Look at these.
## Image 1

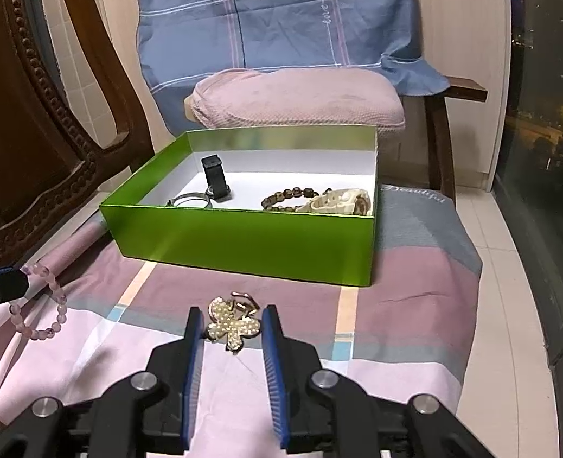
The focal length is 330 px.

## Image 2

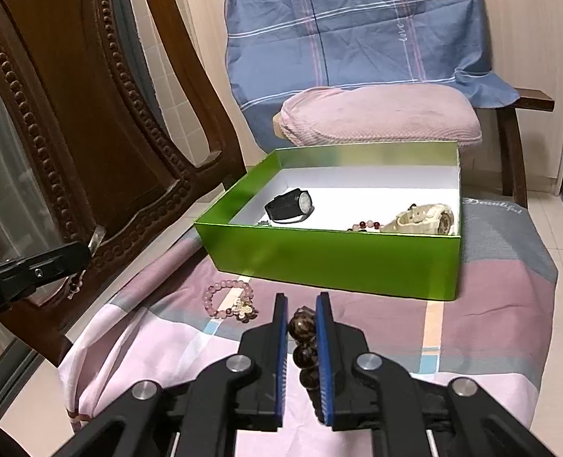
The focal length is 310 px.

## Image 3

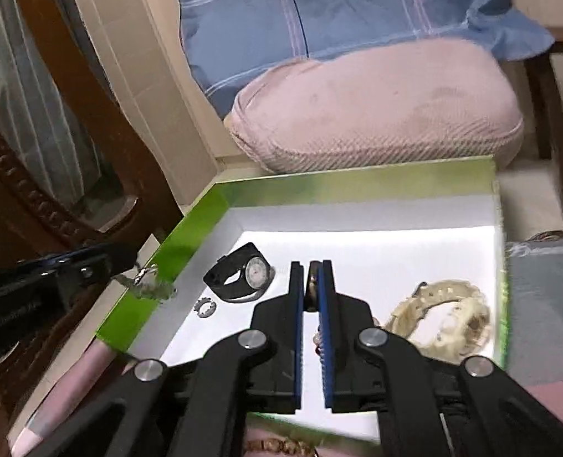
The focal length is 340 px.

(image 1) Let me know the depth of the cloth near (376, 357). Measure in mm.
approximately 226 millimeters
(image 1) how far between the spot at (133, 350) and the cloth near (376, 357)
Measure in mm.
approximately 196 millimeters
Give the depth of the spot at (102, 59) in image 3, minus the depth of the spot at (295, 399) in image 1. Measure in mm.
959 millimeters
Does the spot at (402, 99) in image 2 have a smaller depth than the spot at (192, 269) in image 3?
no
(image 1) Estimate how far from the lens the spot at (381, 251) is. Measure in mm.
approximately 311 millimeters
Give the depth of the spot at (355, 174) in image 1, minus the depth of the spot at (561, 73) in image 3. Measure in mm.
-223 millimeters
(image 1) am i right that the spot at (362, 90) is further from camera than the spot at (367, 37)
no
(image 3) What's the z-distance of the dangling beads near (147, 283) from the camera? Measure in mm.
approximately 267 millimeters
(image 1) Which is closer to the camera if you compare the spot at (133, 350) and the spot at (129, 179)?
the spot at (133, 350)
